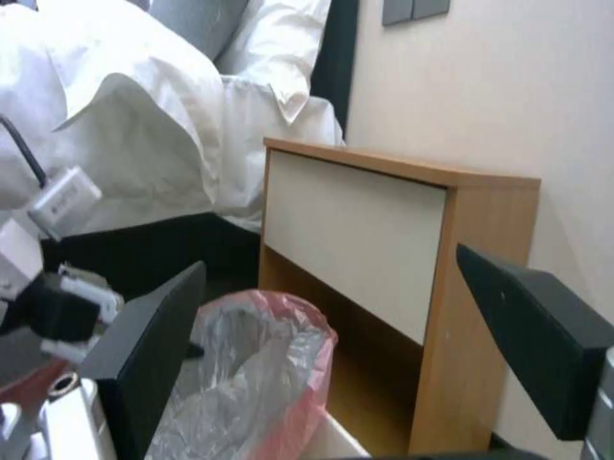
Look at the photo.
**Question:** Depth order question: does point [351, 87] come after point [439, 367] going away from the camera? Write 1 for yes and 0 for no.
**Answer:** 1

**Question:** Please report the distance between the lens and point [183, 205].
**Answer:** 0.560 meters

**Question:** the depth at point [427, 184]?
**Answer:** 0.367 meters

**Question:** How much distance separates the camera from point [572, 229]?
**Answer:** 0.521 meters

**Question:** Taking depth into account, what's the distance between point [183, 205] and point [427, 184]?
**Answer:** 0.414 meters

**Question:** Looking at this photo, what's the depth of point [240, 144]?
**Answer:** 0.674 meters

